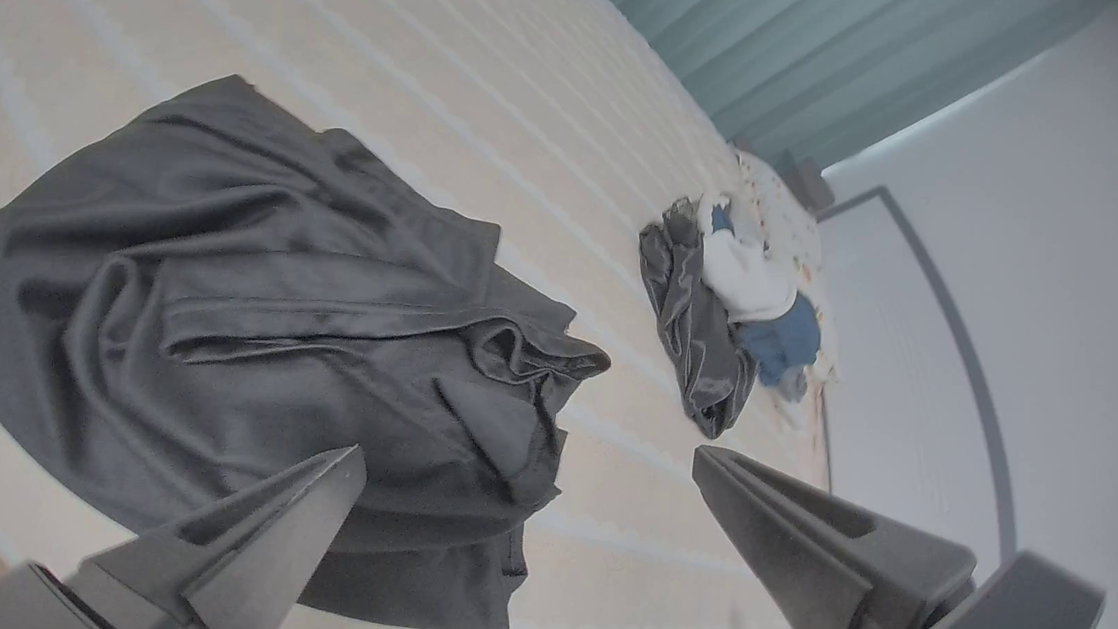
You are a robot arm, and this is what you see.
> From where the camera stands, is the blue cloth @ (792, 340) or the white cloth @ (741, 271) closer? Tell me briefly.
Pretty sure it's the white cloth.
